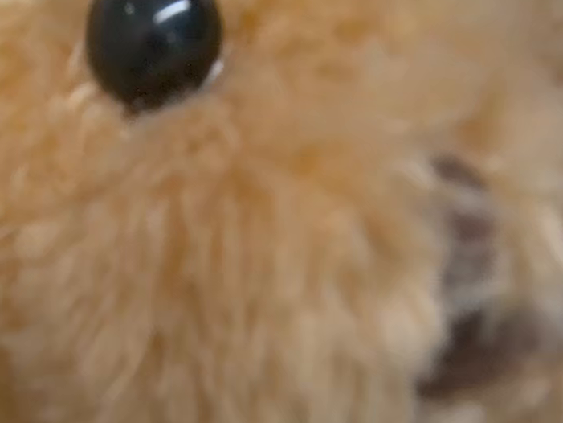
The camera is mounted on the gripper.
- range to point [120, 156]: 2 inches.
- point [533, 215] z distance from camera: 2 inches.
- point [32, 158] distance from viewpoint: 2 inches.
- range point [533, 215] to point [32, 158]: 2 inches.
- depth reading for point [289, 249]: 2 inches.
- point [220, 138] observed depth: 2 inches.
